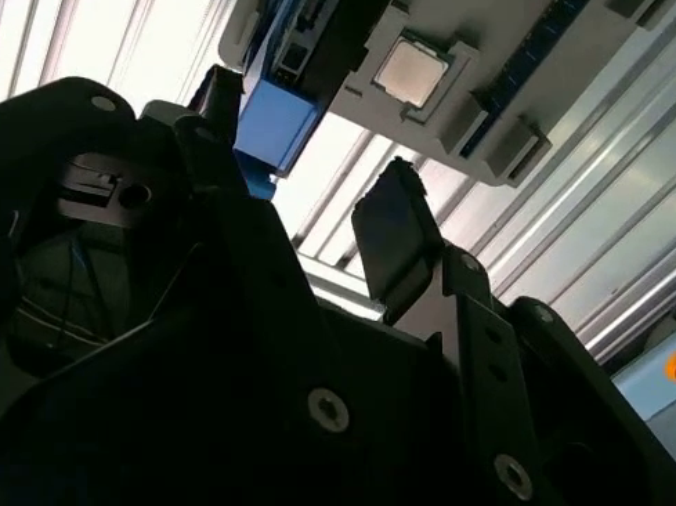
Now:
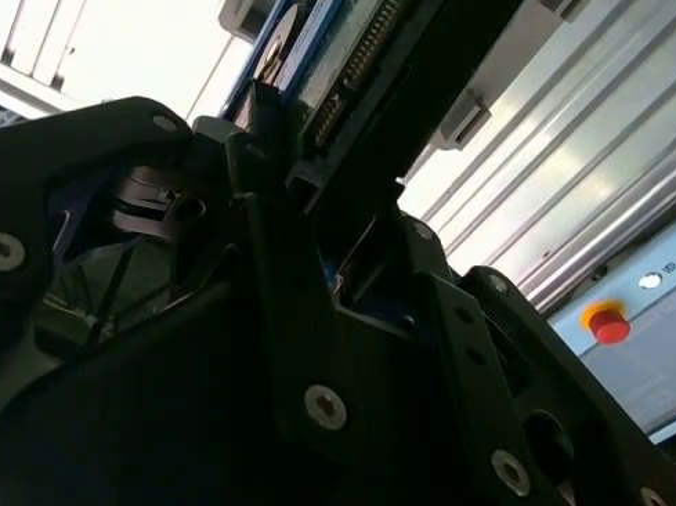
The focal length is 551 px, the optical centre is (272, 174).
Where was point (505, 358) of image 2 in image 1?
on the gripper
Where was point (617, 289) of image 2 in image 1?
out of view
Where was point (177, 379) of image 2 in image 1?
on the gripper
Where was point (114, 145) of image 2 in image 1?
on the gripper
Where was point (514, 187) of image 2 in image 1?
[575, 217]
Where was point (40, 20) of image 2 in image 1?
[5, 62]
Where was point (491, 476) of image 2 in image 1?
on the gripper
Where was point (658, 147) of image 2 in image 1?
out of view
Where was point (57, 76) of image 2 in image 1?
hidden
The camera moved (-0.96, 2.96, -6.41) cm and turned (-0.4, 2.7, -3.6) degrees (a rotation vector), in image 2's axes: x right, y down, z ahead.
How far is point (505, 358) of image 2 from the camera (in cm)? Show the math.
Match in image 1: it moves with the camera, so can't triangulate
Depth by eye ~ 10.6 cm
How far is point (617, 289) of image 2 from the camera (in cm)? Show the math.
Match in image 1: out of view, so can't triangulate
Depth by eye ~ 45.8 cm
